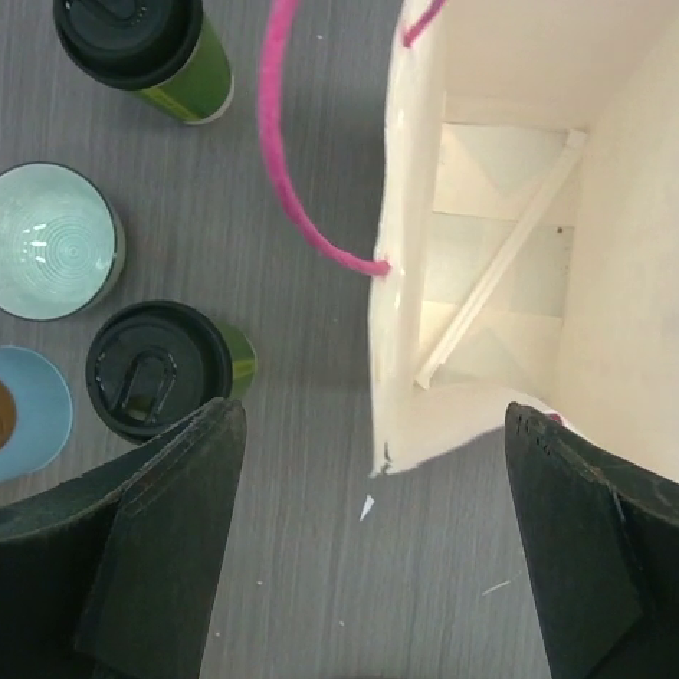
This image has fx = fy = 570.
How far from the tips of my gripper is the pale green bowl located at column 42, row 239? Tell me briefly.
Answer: About 0.390 meters.
